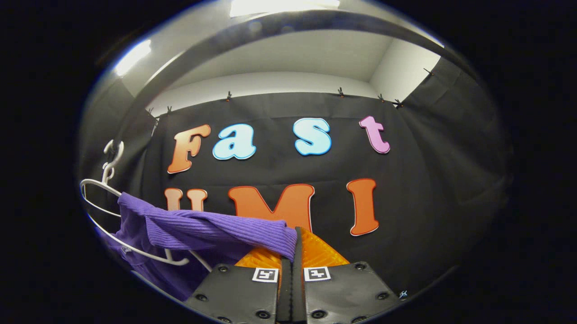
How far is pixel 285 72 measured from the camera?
63.56 inches

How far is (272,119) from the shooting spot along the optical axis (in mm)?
788

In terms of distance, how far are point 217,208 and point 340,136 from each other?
2.433 feet

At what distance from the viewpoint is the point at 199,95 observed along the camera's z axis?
1.368 metres

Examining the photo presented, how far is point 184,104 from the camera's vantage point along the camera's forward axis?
1.307m

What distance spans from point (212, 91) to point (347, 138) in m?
1.695

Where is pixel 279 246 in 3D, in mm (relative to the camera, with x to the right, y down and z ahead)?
(-8, 69, 92)

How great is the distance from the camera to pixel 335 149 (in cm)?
70.7

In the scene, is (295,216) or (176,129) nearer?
(295,216)

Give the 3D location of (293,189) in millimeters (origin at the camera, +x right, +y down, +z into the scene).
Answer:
(19, 118, 614)

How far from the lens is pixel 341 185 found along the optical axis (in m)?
0.629

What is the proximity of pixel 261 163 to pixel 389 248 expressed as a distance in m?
0.833

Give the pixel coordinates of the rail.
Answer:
[270, 27]

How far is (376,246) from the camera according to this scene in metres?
0.498

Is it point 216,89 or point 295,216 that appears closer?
point 295,216

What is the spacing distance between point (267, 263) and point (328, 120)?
0.842 m

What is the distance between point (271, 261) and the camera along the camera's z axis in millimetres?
78
